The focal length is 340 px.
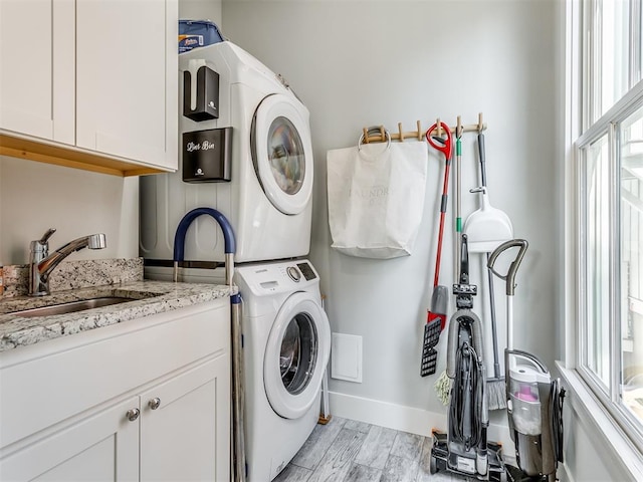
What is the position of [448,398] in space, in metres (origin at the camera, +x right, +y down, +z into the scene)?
(0.70, 0.86, 1.88)

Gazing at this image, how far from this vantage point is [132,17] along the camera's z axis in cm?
127

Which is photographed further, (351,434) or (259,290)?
(351,434)

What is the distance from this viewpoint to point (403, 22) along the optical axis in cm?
210

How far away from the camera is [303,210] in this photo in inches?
75.9

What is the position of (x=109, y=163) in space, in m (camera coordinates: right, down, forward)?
(-0.90, -0.33, 1.45)

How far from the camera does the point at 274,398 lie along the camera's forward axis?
1507 millimetres

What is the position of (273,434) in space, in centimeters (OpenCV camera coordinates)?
(-21, 86, 152)

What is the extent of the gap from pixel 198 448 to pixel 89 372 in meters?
0.56

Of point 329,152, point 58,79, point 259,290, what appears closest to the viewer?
point 58,79

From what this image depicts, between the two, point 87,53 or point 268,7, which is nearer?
point 87,53

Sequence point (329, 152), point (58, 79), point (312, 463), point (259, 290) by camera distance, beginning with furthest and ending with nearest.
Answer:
point (329, 152) → point (312, 463) → point (259, 290) → point (58, 79)

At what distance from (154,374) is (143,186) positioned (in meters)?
1.08

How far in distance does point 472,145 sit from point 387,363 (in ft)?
4.55

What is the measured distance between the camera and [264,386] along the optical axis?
4.83 ft

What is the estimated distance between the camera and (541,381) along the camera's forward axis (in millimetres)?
1443

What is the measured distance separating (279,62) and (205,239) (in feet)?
5.09

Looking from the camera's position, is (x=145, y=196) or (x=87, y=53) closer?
(x=87, y=53)

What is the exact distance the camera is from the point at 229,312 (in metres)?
1.42

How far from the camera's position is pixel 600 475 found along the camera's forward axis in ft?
3.65

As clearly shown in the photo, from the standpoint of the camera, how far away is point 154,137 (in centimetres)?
139

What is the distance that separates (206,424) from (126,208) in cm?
107

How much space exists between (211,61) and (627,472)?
202 cm
